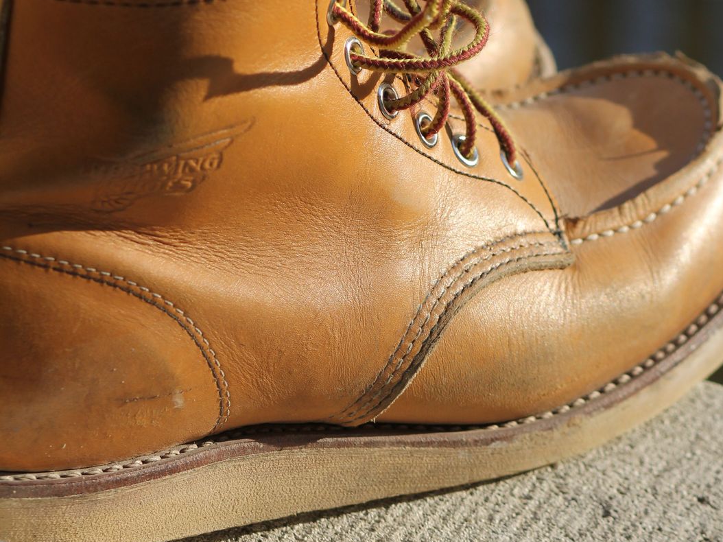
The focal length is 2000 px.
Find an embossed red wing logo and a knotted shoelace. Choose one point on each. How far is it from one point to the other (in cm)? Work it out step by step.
Embossed red wing logo: pixel (162, 169), depth: about 53.8 cm
Knotted shoelace: pixel (423, 26), depth: about 58.2 cm
Offset across the image: about 8.2 cm
Depth offset = 58.2 - 53.8 = 4.4 cm
Distance = sqrt(offset across the image^2 + depth offset^2) = sqrt(8.2^2 + 4.4^2) = 9.3 cm
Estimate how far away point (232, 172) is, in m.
0.547
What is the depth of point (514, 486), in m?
0.628
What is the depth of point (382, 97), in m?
0.581
